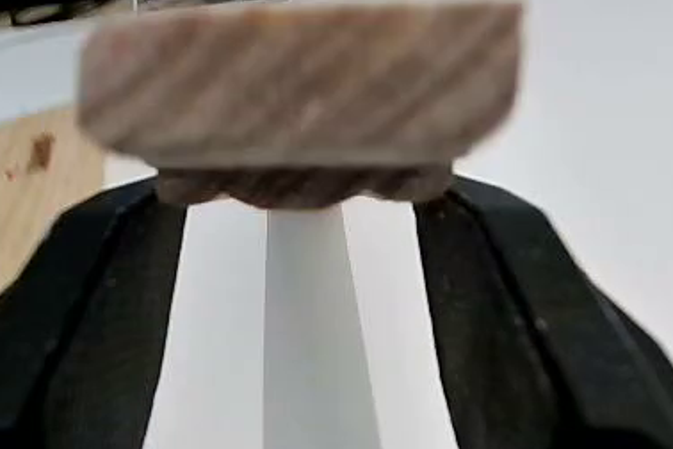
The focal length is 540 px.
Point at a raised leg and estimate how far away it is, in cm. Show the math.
Pixel: (301, 81)
Opposite edges: (77, 107), (513, 103)
Size in the image = √((513 − 77)² + (107 − 103)²) = 436 px
Real size ≈ 5.2 cm
Depth = focal length × real size ÷ size in the image = 540 × 5.2 ÷ 436 = 6.4 cm
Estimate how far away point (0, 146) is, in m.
0.315
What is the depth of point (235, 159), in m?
0.067
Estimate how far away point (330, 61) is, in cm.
6.3
